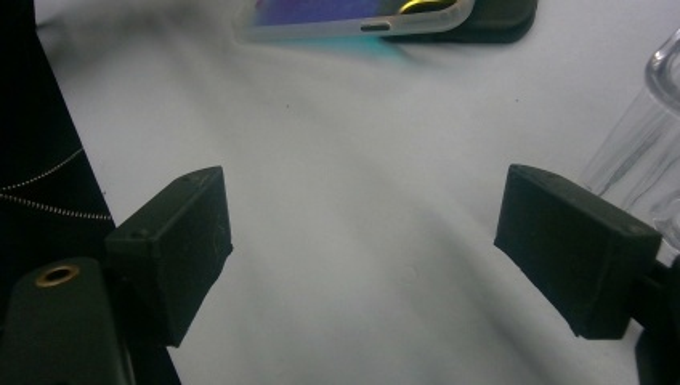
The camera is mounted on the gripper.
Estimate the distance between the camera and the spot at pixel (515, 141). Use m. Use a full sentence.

Looking through the camera, the spot at pixel (515, 141) is about 0.145 m away.

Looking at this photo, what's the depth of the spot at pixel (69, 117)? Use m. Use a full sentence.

The camera is separated from the spot at pixel (69, 117) by 0.264 m.

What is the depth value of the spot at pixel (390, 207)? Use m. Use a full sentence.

The range from the camera to the spot at pixel (390, 207) is 0.149 m.

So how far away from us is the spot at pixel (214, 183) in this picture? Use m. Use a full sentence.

The distance between the camera and the spot at pixel (214, 183) comes out to 0.091 m.

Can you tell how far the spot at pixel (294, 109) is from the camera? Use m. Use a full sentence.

The distance between the camera and the spot at pixel (294, 109) comes out to 0.188 m.

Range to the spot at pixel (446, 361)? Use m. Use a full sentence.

The distance between the lens and the spot at pixel (446, 361) is 0.120 m.

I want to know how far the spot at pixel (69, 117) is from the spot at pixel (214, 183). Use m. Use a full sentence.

The distance from the spot at pixel (69, 117) to the spot at pixel (214, 183) is 0.250 m.

